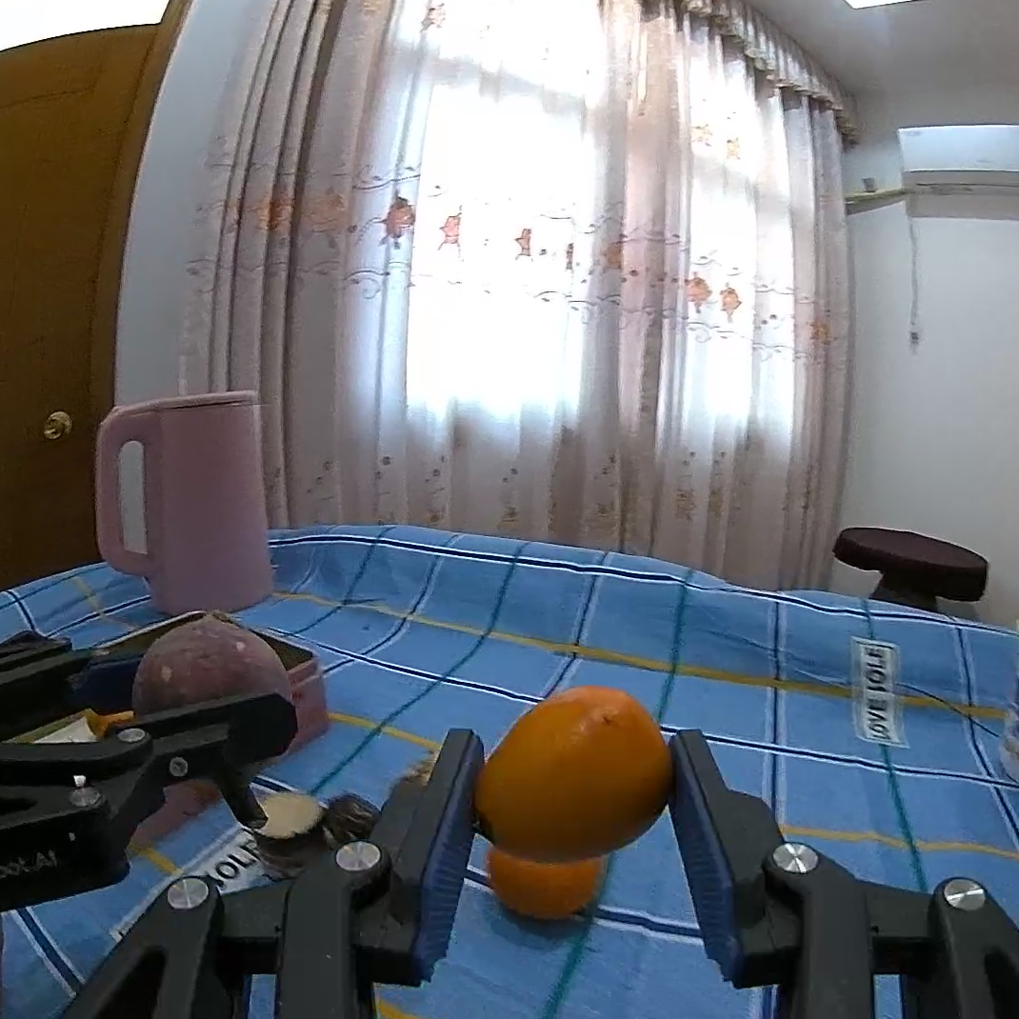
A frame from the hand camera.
Operator: Can the hand, opened 0.048 m, get around the large orange seen at (576, 782)?
Robot: Yep.
Operator: how far away is the large orange seen at (576, 782) from the camera in this shot
(in meters) A rough figure will do.
Robot: 0.10 m.
Operator: Distance of the pink kettle seen at (201, 447) from the lens, in meters? A rough figure will do.
Robot: 0.45 m.
